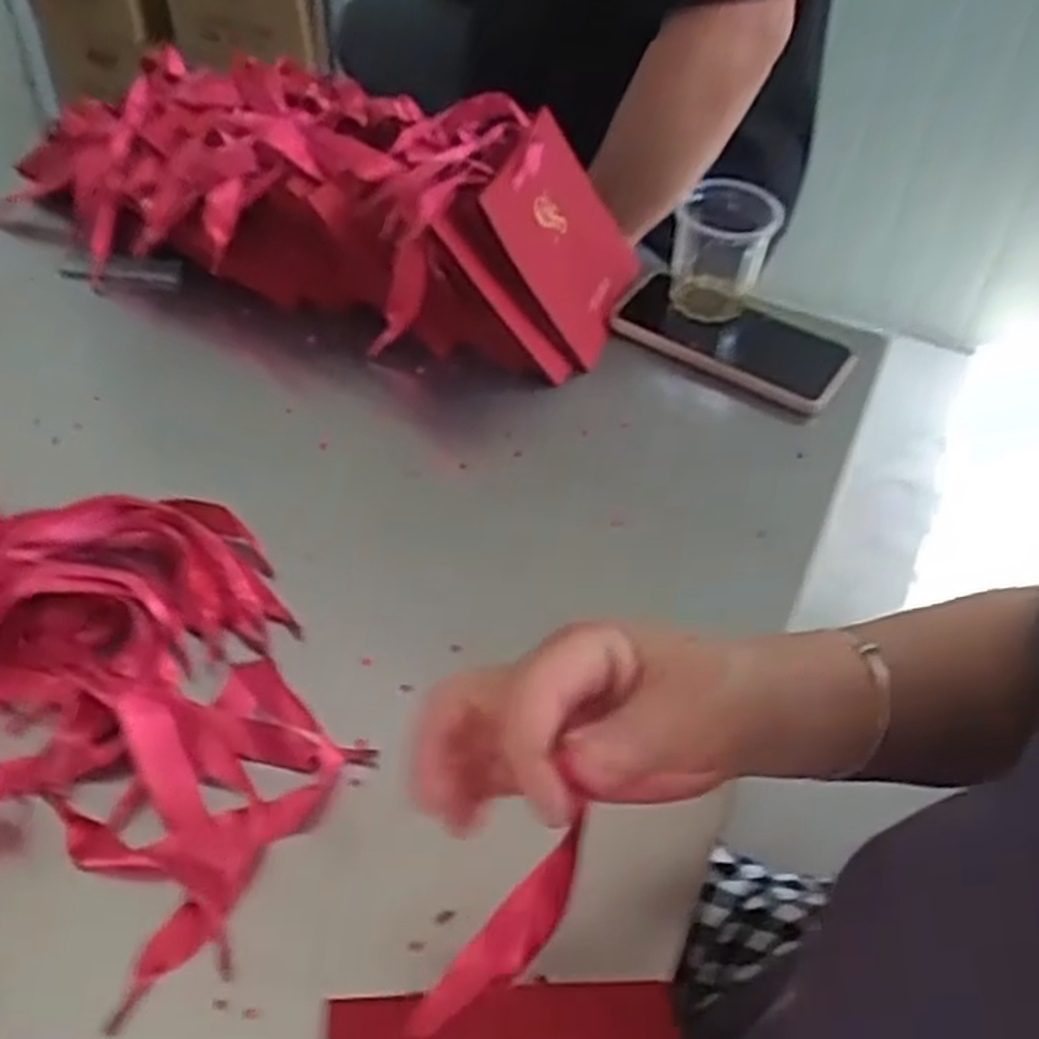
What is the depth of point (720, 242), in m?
0.700
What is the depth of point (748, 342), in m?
0.720
